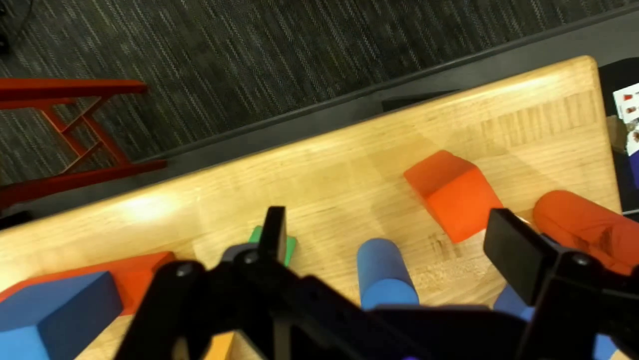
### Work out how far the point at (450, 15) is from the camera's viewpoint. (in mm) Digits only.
1124

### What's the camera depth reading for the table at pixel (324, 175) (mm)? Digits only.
300

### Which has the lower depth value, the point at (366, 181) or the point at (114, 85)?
point at (366, 181)

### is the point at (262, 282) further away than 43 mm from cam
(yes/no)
Yes

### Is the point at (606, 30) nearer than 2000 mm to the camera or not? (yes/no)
Yes

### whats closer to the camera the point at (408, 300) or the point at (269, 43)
point at (408, 300)

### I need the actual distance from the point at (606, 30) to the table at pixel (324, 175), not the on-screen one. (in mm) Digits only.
1259

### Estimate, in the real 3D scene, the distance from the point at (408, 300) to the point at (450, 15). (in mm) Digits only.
1120

